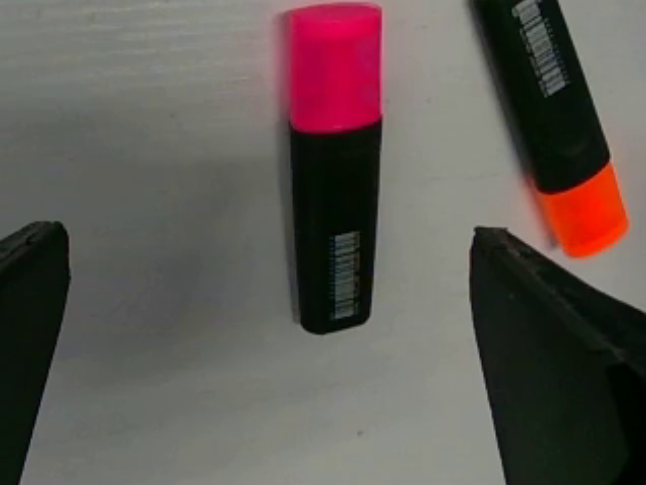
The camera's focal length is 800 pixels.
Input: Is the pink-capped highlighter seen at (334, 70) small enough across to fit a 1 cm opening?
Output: No
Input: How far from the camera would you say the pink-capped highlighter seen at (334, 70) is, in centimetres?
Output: Its depth is about 21.5 cm.
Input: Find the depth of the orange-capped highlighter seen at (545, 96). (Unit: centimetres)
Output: Approximately 24.5 cm.
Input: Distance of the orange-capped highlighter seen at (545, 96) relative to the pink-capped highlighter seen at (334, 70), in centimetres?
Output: Best guess: 7.3 cm.
